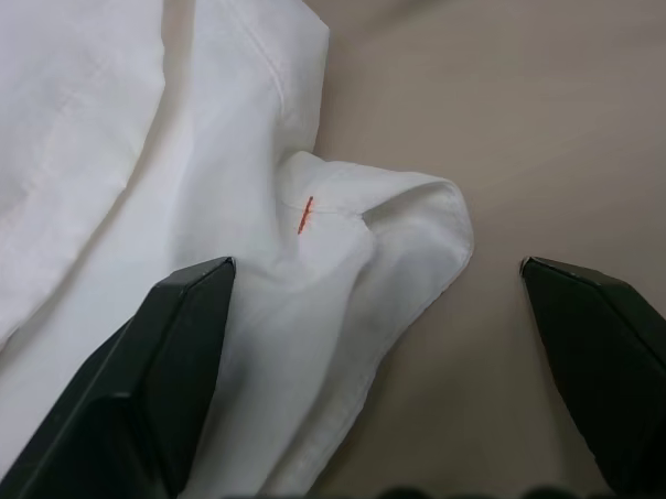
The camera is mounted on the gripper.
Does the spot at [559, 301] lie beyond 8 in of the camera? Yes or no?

No

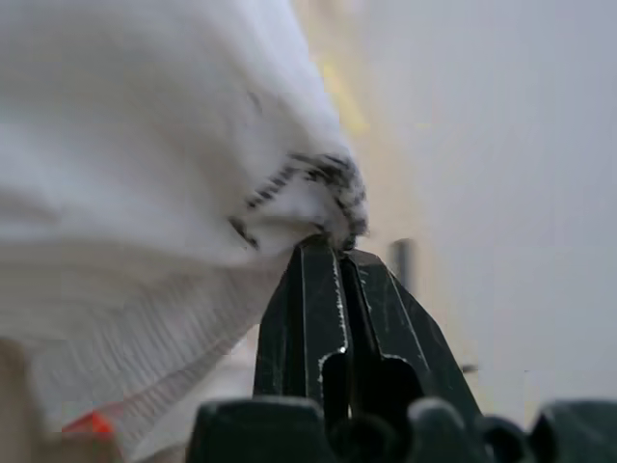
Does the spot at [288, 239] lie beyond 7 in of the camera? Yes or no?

No

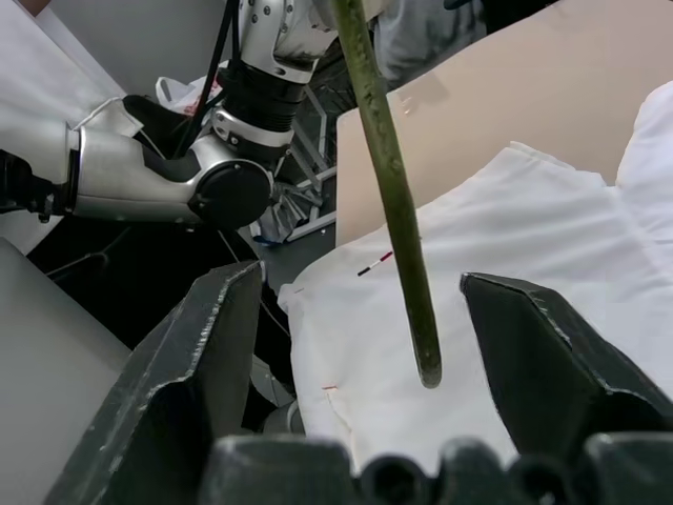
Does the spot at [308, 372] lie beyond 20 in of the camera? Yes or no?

No

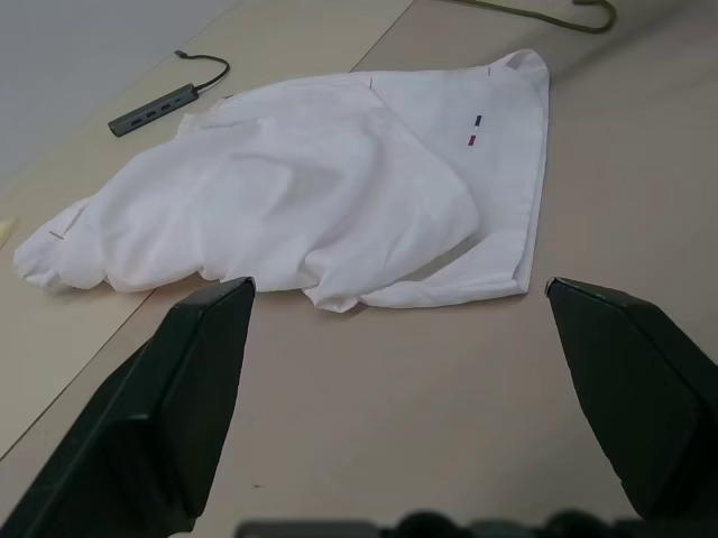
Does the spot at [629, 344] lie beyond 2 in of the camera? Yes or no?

Yes

